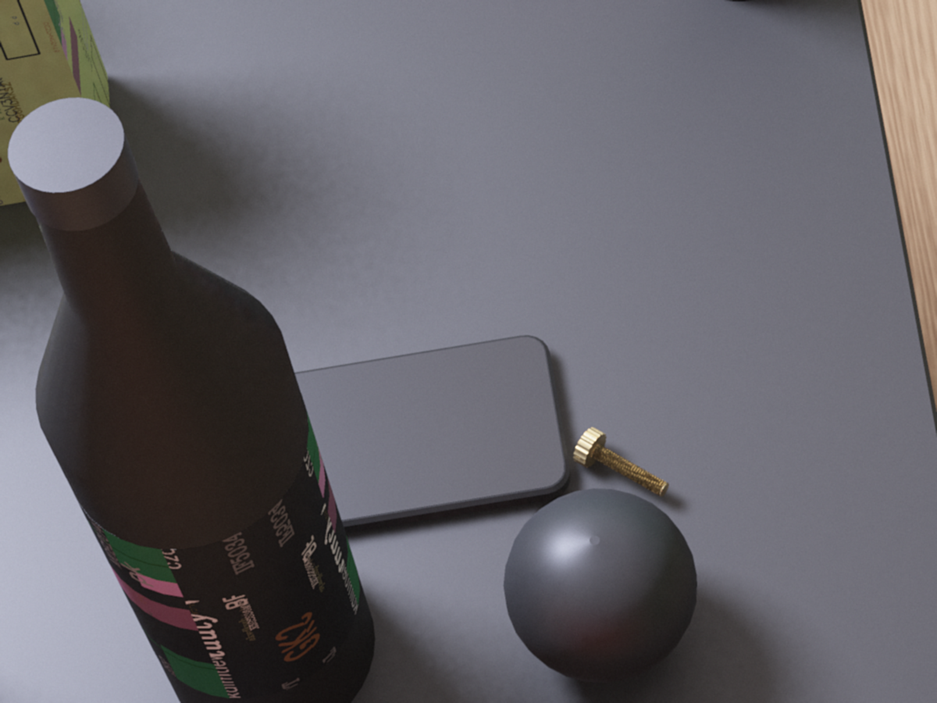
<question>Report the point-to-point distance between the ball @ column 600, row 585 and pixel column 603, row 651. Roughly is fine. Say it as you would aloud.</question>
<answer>two centimetres</answer>
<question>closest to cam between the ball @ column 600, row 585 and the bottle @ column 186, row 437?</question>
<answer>the bottle</answer>
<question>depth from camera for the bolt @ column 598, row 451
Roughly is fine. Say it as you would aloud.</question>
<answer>eighty-eight centimetres</answer>
